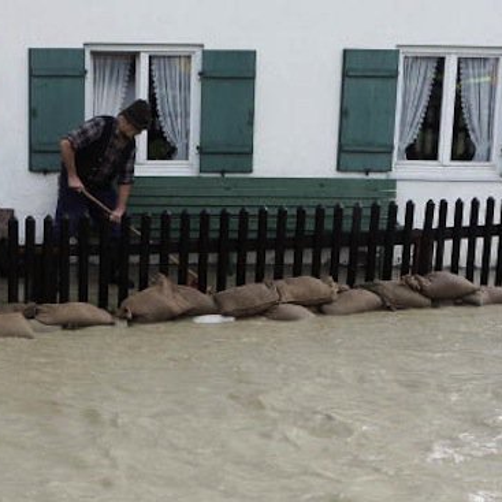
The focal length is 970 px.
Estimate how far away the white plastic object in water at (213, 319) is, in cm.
746.9
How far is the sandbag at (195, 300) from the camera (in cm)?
747.7
